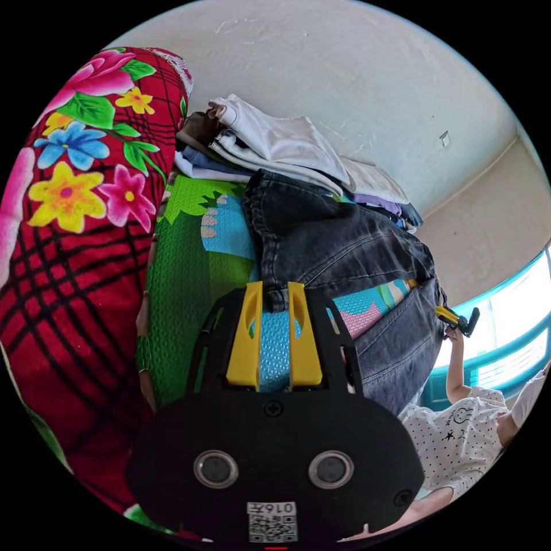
the spot at pixel [221, 217] observed depth = 0.251m.
depth at the spot at pixel [299, 137] = 0.336m.
depth to the spot at pixel [214, 178] = 0.280m.
point-to-point distance the spot at pixel [309, 156]–the spot at pixel [214, 178] = 0.224m.
depth at the spot at pixel [181, 253] = 0.193m.
